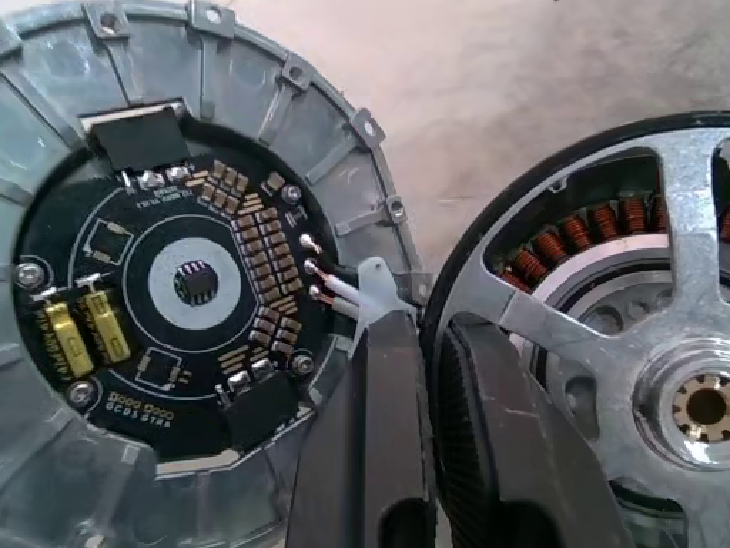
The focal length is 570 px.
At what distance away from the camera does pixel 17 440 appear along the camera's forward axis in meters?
0.086

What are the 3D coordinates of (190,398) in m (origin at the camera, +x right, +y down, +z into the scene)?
(-0.033, 0.024, 0.105)

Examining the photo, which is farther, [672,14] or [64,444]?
[672,14]

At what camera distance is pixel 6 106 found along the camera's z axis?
0.091m

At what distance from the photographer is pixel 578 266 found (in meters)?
0.104

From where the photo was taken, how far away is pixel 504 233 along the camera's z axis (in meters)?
0.098

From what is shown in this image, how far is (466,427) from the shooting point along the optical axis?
0.068 m

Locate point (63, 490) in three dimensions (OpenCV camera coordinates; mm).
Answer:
(-48, 35, 88)

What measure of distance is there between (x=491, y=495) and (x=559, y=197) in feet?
0.191

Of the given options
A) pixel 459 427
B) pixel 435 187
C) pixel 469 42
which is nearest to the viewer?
pixel 459 427

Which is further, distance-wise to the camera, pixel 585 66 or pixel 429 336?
pixel 585 66

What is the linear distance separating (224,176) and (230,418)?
4.7 centimetres

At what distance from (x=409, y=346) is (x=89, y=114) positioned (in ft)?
0.216

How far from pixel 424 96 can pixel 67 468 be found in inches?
6.65

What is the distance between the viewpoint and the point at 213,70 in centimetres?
10.5

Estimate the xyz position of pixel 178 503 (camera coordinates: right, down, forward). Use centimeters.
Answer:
(-3.3, 4.0, 9.7)

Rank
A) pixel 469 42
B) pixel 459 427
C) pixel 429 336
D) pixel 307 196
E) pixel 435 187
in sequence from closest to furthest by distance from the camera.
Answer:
1. pixel 459 427
2. pixel 429 336
3. pixel 307 196
4. pixel 435 187
5. pixel 469 42

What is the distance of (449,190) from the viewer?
17.7cm

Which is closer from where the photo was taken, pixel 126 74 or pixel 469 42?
pixel 126 74

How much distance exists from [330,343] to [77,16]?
0.077 metres

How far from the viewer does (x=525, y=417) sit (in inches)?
2.61

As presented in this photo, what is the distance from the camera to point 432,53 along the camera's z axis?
8.70 inches
